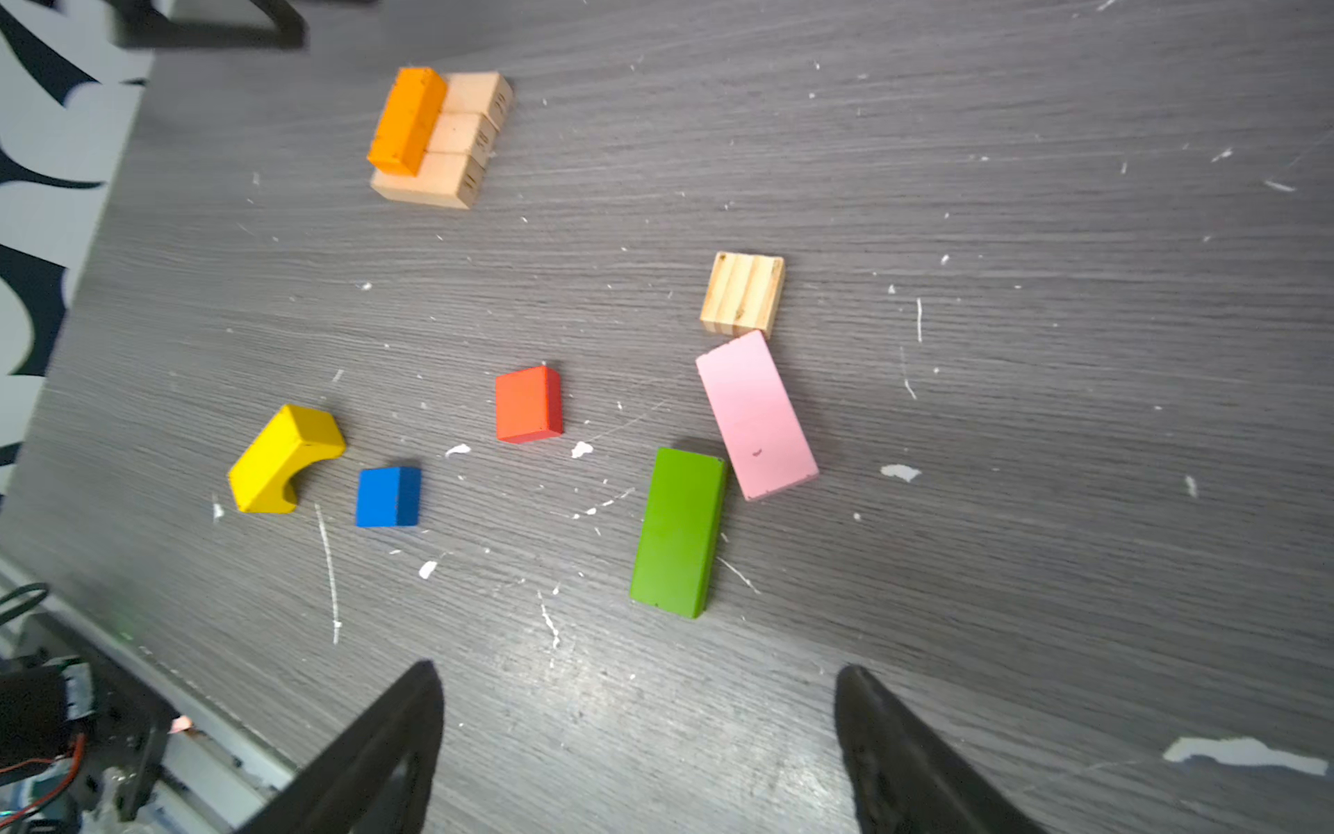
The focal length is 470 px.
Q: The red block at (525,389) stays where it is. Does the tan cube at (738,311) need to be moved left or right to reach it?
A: Left
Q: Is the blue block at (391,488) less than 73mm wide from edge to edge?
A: Yep
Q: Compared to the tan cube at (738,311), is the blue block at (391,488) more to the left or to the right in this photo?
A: Left
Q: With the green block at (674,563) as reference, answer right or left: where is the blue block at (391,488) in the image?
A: Left
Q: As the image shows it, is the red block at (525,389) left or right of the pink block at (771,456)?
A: Left
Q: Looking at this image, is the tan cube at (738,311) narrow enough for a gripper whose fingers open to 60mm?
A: Yep
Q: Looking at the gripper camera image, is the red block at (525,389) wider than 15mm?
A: Yep
